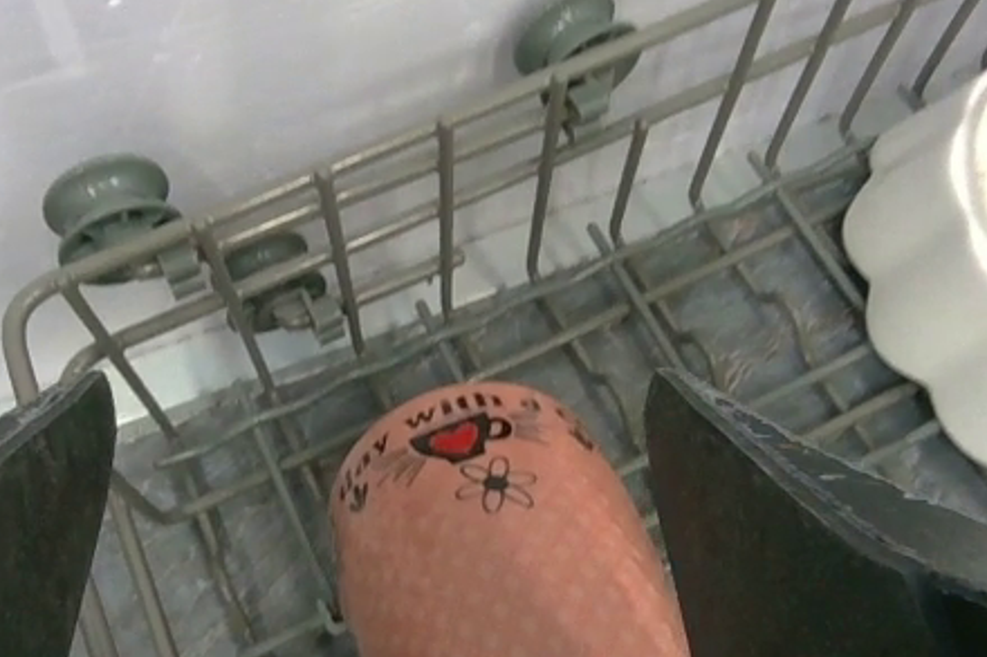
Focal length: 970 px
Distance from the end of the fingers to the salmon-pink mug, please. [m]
0.049m, roughly.
